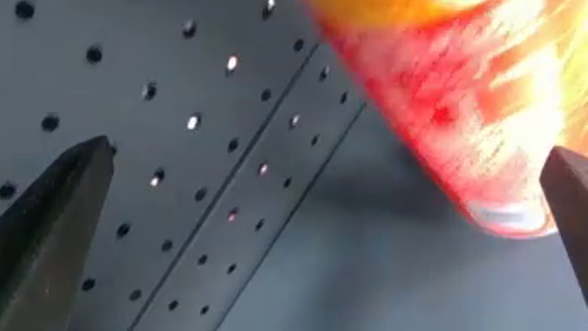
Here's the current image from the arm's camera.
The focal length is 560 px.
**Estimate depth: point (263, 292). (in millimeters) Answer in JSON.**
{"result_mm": 273}

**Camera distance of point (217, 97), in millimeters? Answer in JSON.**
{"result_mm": 212}

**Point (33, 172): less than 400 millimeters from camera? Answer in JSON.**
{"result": true}

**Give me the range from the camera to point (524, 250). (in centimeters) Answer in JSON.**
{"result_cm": 22.6}

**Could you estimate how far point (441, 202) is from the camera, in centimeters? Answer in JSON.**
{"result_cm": 24.9}

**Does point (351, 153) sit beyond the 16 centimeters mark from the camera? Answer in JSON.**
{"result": true}

